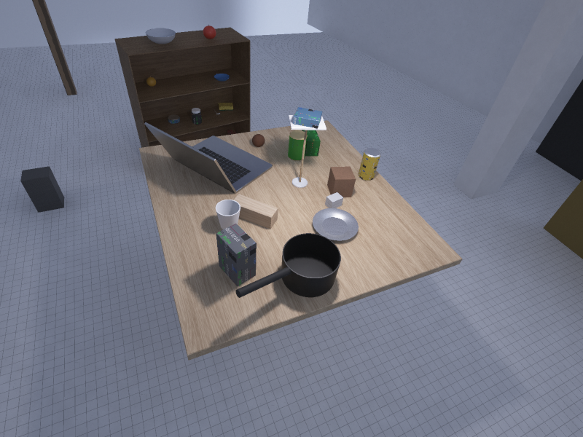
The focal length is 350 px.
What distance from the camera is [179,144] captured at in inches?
47.91

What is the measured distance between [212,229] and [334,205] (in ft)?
1.46

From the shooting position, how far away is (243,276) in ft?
3.35

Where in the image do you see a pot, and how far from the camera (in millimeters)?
[305, 262], 1113 millimeters

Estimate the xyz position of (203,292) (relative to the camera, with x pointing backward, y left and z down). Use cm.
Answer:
(-100.9, 25.1, 21.1)

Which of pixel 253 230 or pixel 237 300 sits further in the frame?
pixel 253 230

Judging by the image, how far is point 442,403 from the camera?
162.4cm

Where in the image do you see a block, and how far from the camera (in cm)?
(256, 211), 118.7 cm

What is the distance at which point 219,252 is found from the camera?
1.02 meters

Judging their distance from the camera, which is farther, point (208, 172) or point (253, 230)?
point (208, 172)

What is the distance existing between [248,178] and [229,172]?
8.0cm

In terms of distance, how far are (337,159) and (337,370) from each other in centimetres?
99.7

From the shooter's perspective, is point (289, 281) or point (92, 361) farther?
point (92, 361)

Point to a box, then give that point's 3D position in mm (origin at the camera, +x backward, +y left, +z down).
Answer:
(341, 180), at (-1306, -185, -139)

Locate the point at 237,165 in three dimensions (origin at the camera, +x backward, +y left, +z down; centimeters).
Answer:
(-143.9, 22.1, -21.5)

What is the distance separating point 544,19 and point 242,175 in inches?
78.07

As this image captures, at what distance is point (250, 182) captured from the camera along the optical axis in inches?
54.22

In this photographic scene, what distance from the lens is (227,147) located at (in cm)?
153.2

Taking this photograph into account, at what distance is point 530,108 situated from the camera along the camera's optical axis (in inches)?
89.13

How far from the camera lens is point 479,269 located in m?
2.23
